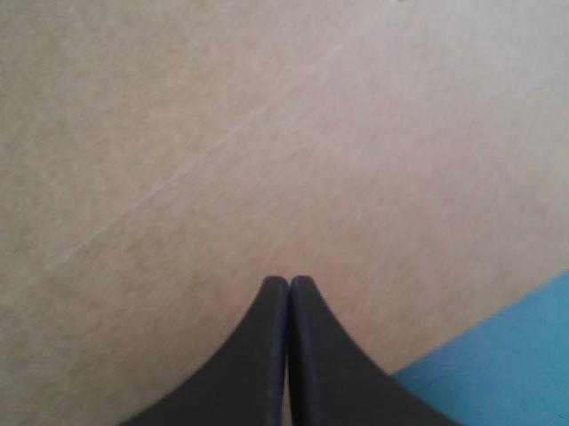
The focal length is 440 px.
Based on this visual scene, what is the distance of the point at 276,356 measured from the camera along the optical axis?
0.080 meters

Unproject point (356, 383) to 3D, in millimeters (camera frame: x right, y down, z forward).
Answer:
(12, 31, 71)

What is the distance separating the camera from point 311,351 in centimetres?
8.2

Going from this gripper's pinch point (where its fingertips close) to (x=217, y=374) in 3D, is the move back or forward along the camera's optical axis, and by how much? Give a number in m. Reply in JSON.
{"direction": "back", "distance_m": 0.049}

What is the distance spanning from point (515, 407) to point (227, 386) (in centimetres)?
15.6

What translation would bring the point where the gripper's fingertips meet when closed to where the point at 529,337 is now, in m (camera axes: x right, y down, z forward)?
(0.100, 0.028, 0.060)

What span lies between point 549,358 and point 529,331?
0.012m

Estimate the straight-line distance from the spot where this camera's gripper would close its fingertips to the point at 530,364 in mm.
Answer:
119

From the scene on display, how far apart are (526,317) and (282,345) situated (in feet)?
0.464

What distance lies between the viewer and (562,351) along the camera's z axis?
7.03 inches

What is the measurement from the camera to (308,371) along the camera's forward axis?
0.246 ft

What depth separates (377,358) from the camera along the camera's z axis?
187 millimetres

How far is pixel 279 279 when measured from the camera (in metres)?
0.116

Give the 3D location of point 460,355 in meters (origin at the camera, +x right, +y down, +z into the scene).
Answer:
(0.073, 0.068, 0.184)

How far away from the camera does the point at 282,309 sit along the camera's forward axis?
98 millimetres

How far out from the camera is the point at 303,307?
0.098 meters

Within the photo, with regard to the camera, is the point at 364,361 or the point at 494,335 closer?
the point at 364,361

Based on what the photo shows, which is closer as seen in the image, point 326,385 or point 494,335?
point 326,385

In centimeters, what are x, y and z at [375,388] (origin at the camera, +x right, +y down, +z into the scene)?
(1.5, 3.1, 7.0)

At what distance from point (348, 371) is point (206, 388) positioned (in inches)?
0.94

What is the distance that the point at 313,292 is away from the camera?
10.7 cm

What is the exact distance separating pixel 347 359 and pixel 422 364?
0.123 metres
